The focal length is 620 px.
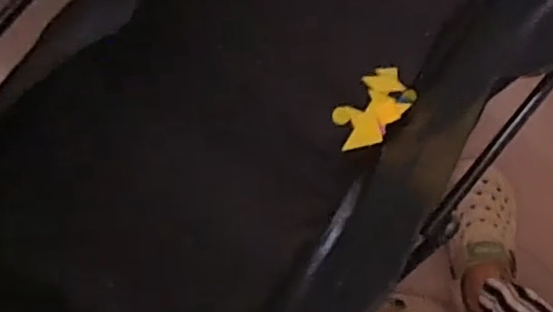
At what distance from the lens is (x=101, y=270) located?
0.69 metres

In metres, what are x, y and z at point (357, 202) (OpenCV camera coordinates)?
(0.096, 0.054, 0.717)

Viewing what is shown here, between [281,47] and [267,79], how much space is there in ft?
0.13

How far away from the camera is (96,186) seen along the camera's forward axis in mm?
679

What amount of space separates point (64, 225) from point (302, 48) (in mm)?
312

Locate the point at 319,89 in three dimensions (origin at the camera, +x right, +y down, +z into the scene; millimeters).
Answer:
(54, -79, 726)

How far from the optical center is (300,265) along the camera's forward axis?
724 mm

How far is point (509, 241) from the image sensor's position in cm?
86.2

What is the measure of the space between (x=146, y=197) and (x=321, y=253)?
202 millimetres

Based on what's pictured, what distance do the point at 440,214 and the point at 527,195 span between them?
48.8 cm

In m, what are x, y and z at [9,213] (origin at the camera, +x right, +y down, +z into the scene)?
(-0.254, 0.053, 0.656)

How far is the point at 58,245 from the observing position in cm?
68.2

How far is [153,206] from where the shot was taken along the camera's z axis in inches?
27.51

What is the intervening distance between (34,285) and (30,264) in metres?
0.02

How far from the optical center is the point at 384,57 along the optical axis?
71.4cm

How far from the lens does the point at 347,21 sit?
70.8 centimetres

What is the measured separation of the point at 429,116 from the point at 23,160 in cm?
41.4

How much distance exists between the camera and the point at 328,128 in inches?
28.90
